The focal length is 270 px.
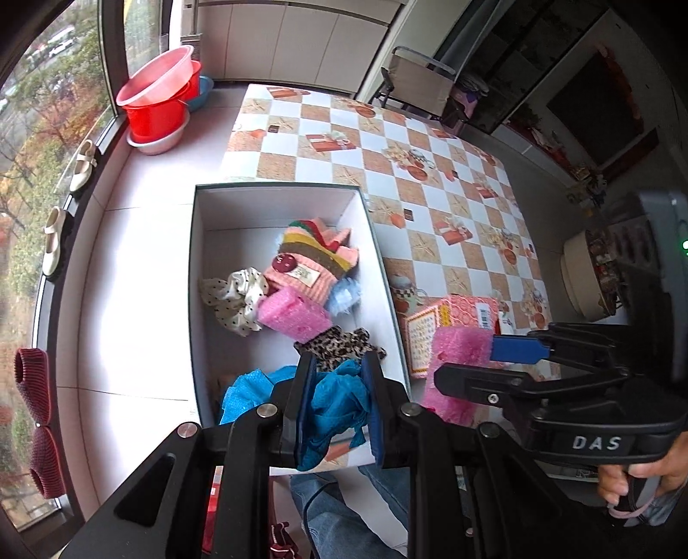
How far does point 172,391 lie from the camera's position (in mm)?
690

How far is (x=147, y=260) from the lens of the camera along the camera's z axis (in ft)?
2.572

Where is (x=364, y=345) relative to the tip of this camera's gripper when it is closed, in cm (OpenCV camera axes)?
(3.0, 2.0, 14.8)

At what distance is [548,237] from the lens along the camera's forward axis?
5.507ft

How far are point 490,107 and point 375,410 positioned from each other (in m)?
2.559

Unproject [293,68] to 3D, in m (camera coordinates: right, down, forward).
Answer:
(-0.266, -1.350, 1.138)

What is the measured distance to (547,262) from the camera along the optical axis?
60.60 inches

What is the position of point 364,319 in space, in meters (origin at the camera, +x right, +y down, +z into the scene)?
(0.035, 0.032, 0.331)

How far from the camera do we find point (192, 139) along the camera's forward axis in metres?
0.998

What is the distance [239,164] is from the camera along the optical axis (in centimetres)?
38.2

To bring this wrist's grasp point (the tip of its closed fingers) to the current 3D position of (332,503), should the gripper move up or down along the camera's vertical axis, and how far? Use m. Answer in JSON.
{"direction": "down", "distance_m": 0.436}

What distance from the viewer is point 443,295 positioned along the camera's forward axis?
1.387 feet

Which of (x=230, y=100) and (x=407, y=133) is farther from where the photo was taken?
(x=230, y=100)

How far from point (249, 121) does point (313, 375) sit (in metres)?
0.515

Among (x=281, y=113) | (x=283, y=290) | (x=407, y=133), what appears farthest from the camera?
(x=407, y=133)

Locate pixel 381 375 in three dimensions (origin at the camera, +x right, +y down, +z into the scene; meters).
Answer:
(0.017, 0.032, 0.100)

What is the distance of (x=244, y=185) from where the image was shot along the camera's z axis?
268 millimetres

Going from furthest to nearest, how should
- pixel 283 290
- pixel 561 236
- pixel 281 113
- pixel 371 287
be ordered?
pixel 561 236, pixel 281 113, pixel 371 287, pixel 283 290

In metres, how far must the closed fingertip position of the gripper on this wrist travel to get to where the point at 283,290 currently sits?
0.142

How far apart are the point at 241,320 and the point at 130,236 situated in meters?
0.907

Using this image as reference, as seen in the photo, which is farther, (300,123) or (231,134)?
(300,123)

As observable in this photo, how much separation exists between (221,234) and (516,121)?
2862mm

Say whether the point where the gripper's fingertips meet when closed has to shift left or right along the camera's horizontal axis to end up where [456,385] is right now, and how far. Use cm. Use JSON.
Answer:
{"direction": "right", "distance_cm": 6.3}

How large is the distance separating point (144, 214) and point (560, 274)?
2.725 metres

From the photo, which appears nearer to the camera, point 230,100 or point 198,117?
point 198,117

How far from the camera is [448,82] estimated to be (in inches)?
40.07

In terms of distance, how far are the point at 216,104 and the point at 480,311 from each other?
64.47 inches
